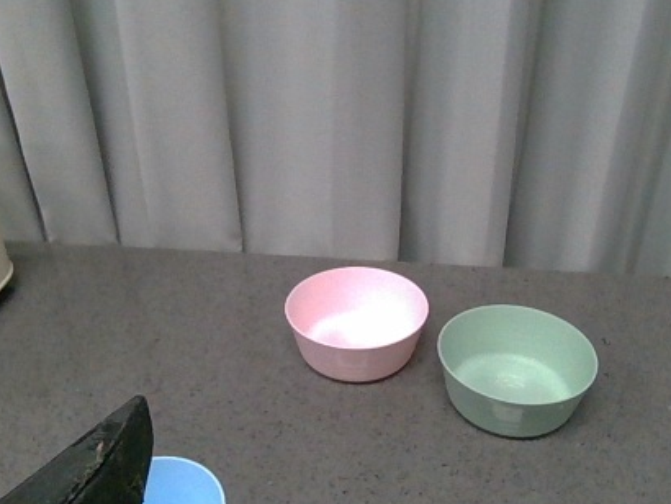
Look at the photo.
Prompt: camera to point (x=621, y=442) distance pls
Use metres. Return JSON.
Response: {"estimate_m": 0.462}

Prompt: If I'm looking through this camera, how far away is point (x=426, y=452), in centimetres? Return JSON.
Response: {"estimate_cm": 45.8}

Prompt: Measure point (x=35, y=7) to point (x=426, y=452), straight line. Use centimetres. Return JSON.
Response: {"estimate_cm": 51.0}

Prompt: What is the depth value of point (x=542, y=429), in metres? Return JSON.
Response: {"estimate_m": 0.459}

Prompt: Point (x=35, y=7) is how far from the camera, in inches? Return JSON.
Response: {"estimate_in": 23.3}

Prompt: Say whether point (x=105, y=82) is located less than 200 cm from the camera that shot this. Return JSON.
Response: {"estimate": true}

